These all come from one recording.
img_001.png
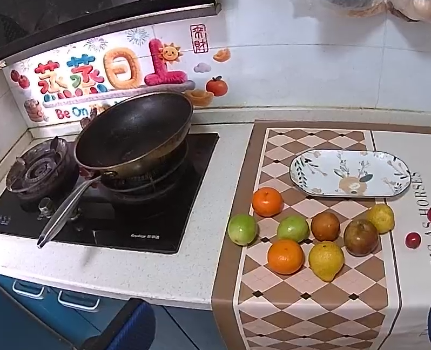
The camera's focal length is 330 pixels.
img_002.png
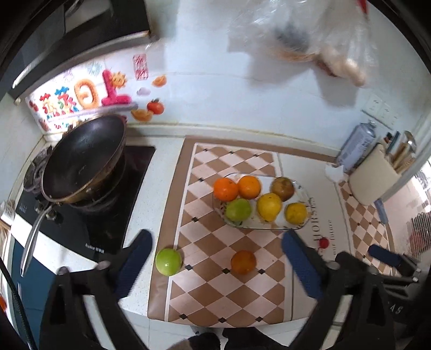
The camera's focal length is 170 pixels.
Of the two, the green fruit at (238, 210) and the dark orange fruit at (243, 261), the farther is the green fruit.
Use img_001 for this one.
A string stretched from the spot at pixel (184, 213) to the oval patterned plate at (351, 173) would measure 0.393 m.
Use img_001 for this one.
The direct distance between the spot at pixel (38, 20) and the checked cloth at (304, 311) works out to 0.837 m.
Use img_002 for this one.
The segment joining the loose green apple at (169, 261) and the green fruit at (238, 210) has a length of 0.187 m.
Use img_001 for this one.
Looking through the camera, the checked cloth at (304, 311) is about 0.518 m away.
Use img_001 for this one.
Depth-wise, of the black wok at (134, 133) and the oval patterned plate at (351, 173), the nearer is the oval patterned plate.
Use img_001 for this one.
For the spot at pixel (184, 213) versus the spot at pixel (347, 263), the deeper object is the spot at pixel (184, 213).
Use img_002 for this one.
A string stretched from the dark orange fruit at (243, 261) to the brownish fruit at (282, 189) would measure 0.205 m.
